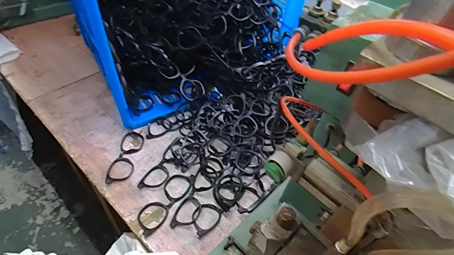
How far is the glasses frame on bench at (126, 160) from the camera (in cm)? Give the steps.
Edge pixels: (134, 131), (109, 184)
Actual size ≈ 12.5 cm
Size in pixels = √((134 - 109)² + (184 - 131)²) = 59 px
Focal length ≈ 270 px
Distance from the camera = focal length · actual size / size in pixels = 270 · 12.5 / 59 = 57.2 cm
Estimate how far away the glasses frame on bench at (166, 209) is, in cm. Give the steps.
Edge pixels: (194, 175), (142, 233)
Actual size ≈ 14.7 cm
Size in pixels = √((194 - 142)² + (233 - 175)²) = 78 px
Distance from the camera = focal length · actual size / size in pixels = 270 · 14.7 / 78 = 50.9 cm
